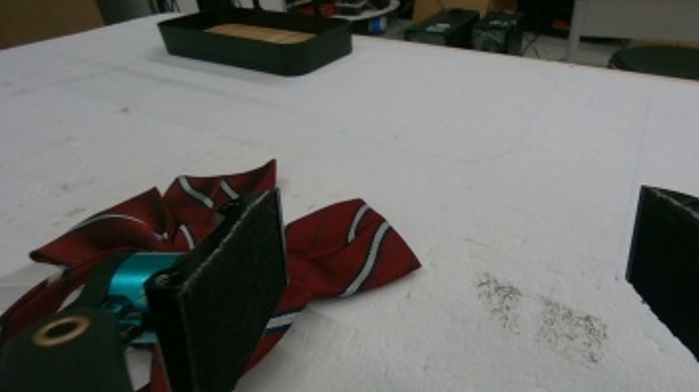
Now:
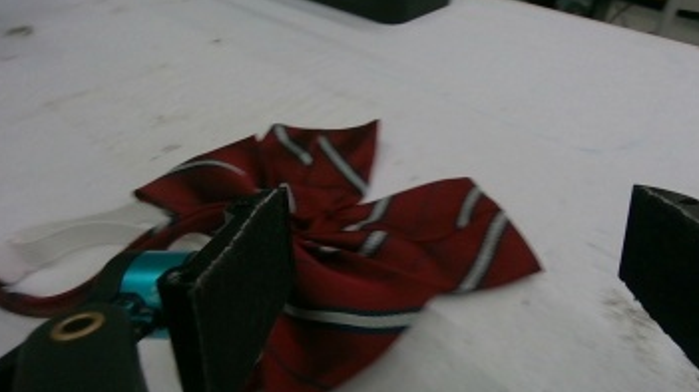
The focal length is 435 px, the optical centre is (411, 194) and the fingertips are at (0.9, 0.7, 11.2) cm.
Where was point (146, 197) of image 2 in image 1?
[43, 257]
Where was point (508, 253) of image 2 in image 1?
[390, 256]
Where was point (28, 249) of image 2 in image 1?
out of view
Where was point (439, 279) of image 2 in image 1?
[326, 286]
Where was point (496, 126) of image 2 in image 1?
[388, 151]
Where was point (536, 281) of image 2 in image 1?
[417, 276]
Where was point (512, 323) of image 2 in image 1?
[396, 314]
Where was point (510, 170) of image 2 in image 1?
[399, 187]
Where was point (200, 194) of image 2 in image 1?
[97, 245]
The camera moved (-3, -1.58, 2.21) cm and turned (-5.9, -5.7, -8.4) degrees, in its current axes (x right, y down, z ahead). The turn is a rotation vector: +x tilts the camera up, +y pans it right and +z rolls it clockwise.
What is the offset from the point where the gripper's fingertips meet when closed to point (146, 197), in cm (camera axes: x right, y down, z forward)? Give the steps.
Same point in image 1: (43, 257)
Lens distortion: small
Without the rotation = (43, 257) rotated by (5.9, 5.7, 8.4) degrees = (111, 162)
Shift in x = 111 - 146 = -35 px
Pixels from centre = 111 - 411 = -300 px
Depth = (focal length * move right - pixels from centre * move ahead) / shift = (435 * (-3) - (-300) * 2.21) / (-35) = (-1305 - (-663)) / (-35) = -642 / (-35) = 18.3 cm
Right of the camera = (x - centre x) * depth / focal length = (146 - 411) * 18.3 / 435 = -11.1 cm
Down from the camera = (y - centre y) * depth / focal length = (197 - 194) * 18.3 / 435 = 0.1 cm
From the fingertips = (right, down, depth) - fingertips = (-11.1, 0.1, 18.3) - (0.9, 0.7, 11.2) = (-12.0, -0.6, 7.1) cm
If I closed now, would that point be between the fingertips? no
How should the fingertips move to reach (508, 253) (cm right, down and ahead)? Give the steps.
Same point in image 1: (390, 256)
Lens distortion: small
Without the rotation = (390, 256) rotated by (5.9, 5.7, 8.4) degrees = (428, 210)
Shift in x = 428 - 508 = -80 px
Pixels from centre = 428 - 411 = 17 px
Depth = (focal length * move right - pixels from centre * move ahead) / shift = (435 * (-3) - 17 * 2.21) / (-80) = (-1305 - 37.57) / (-80) = -1342.57 / (-80) = 16.8 cm
Right of the camera = (x - centre x) * depth / focal length = (508 - 411) * 16.8 / 435 = 3.7 cm
Down from the camera = (y - centre y) * depth / focal length = (253 - 194) * 16.8 / 435 = 2.3 cm
From the fingertips = (right, down, depth) - fingertips = (3.7, 2.3, 16.8) - (0.9, 0.7, 11.2) = (2.8, 1.6, 5.6) cm
If I closed now, would that point be between the fingertips? no
